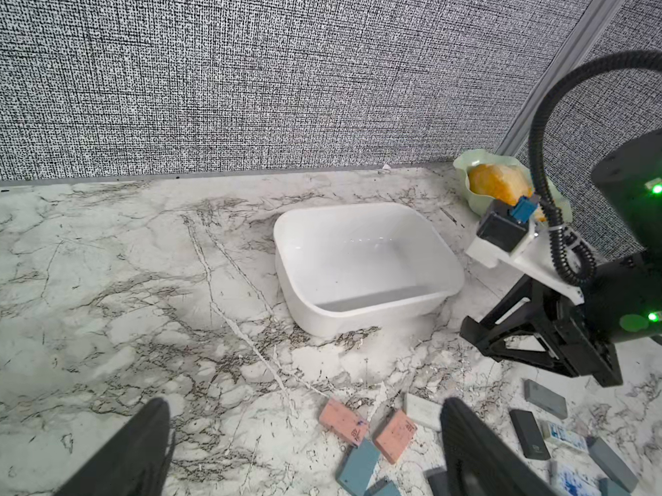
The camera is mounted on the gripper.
Which direction along the image's vertical axis must the gripper shift to point at the pink eraser at (339, 418)?
Down.
Which direction along the image's vertical axis must the gripper shift to point at the black eraser at (522, 418)?
Down.
How far must the end effector move forward until its tips are level with the pink eraser at (339, 418) in mm?
155 millimetres.
Tell me whether the jaws would still fall short of the black eraser at (522, 418) once pushed 100 millimetres along their axis.
Yep.
The pink eraser at (339, 418) sits on which side of the fingers, left or right?
Right.
